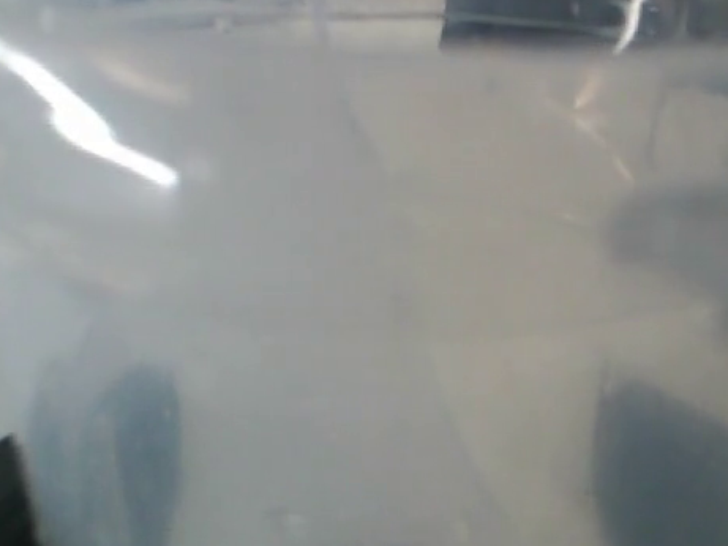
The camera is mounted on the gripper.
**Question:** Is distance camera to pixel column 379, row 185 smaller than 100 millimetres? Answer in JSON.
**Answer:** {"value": false}

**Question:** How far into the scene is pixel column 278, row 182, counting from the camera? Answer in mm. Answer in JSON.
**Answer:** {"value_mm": 260}

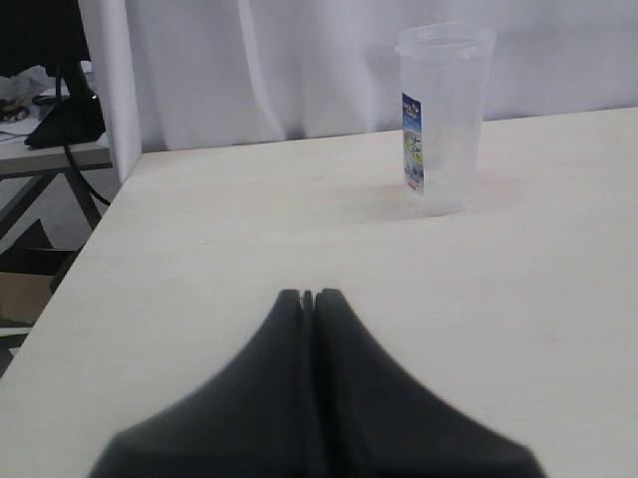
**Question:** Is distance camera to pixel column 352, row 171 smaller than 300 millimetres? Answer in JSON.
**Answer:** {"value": false}

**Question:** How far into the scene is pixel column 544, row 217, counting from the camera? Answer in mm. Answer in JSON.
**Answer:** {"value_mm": 478}

